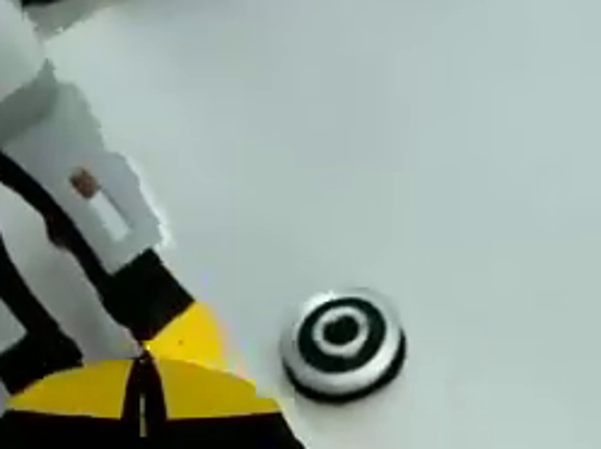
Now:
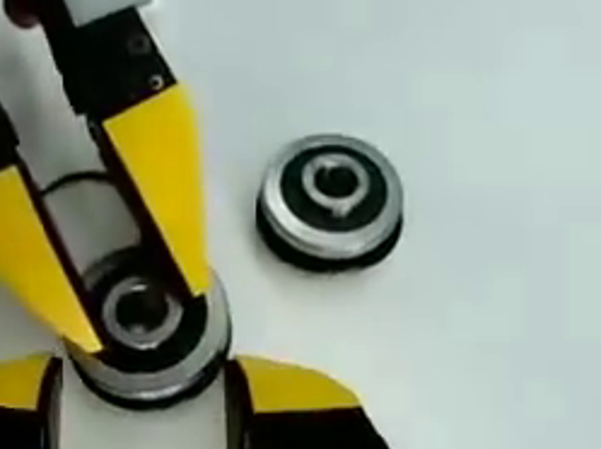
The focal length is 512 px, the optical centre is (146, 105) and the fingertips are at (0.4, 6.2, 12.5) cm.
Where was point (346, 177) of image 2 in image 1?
[349, 326]
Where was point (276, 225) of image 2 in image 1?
[300, 377]
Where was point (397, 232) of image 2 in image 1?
[401, 354]
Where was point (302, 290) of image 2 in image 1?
[331, 421]
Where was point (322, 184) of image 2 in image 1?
[330, 337]
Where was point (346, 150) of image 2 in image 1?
[347, 301]
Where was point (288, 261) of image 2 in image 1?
[315, 400]
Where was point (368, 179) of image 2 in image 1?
[368, 322]
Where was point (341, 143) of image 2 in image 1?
[342, 296]
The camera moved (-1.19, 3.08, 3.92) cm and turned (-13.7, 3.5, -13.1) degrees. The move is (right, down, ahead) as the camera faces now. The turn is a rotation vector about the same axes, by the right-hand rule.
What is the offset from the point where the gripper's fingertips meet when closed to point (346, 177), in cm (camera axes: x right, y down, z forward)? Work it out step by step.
In image 1: (349, 326)
Lens distortion: too large to triangulate
Depth by eye ≈ 13.9 cm
Right of the camera ≈ 5.8 cm
Down from the camera ≈ 2.1 cm
Offset = (right, down, depth) - fingertips = (5.8, 2.1, 13.9) - (0.4, 6.2, 12.5) = (5.4, -4.1, 1.4) cm
Is that point where the fingertips would close? no
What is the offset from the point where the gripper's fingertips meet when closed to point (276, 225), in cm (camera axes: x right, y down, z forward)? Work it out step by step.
In image 1: (300, 377)
Lens distortion: too large to triangulate
Depth by eye ≈ 13.6 cm
Right of the camera ≈ 3.6 cm
Down from the camera ≈ 3.3 cm
Offset = (right, down, depth) - fingertips = (3.6, 3.3, 13.6) - (0.4, 6.2, 12.5) = (3.2, -2.9, 1.1) cm
Is that point where the fingertips would close? no
